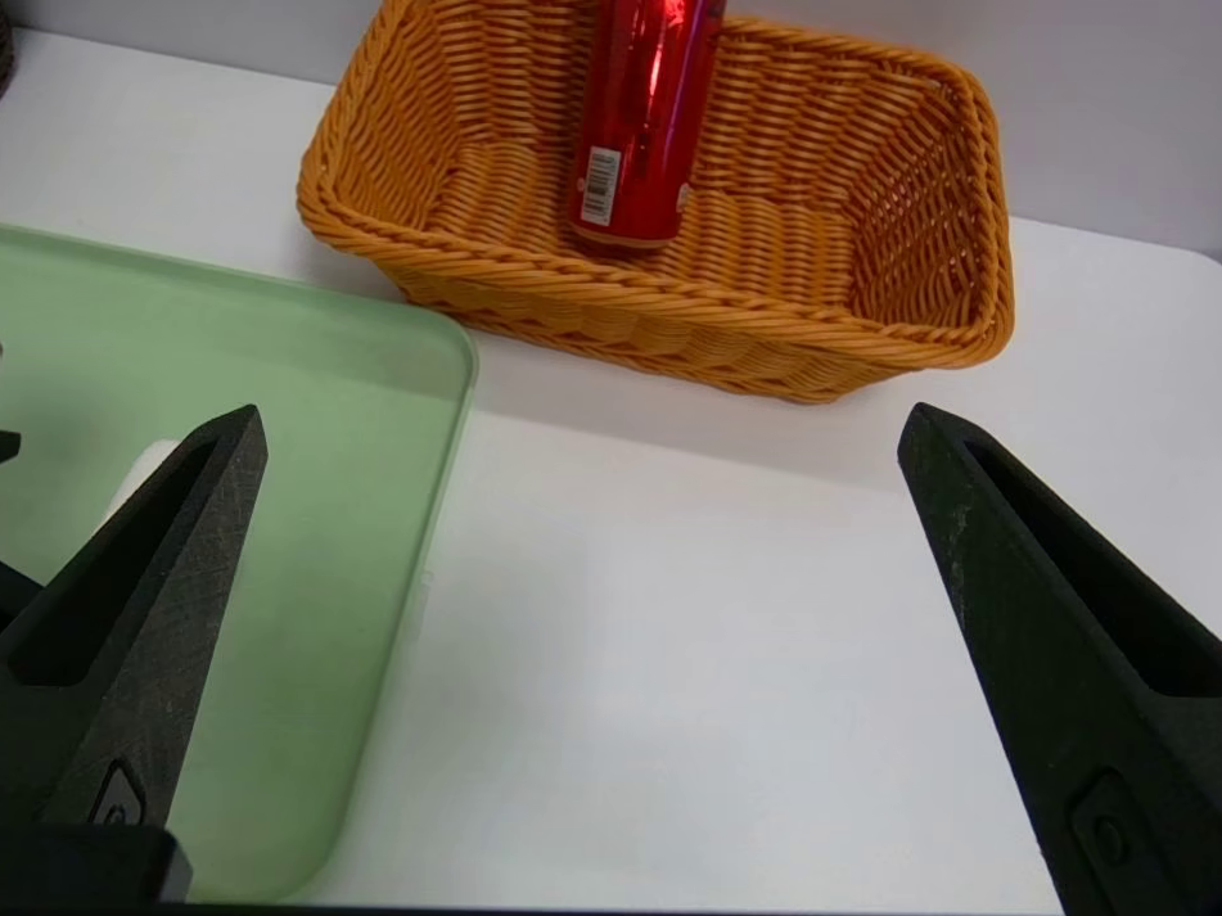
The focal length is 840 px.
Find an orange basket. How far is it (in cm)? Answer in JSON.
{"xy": [835, 346], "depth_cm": 32.0}
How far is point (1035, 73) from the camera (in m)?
0.41
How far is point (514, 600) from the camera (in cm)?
35.0
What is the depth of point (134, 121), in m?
0.48
